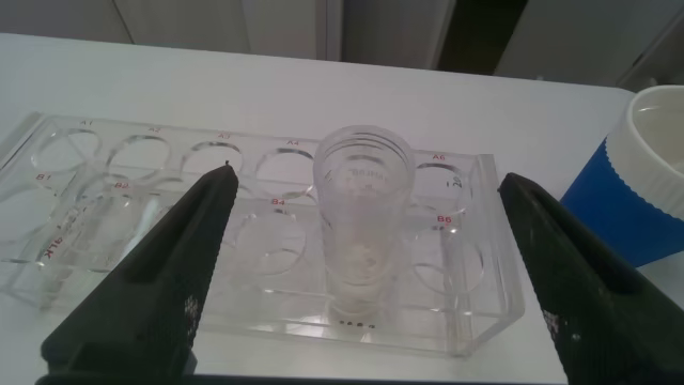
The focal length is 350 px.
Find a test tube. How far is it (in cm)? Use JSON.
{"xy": [364, 169], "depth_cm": 10.5}
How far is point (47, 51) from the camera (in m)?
0.311
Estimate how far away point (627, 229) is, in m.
0.176
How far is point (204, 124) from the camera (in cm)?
27.2
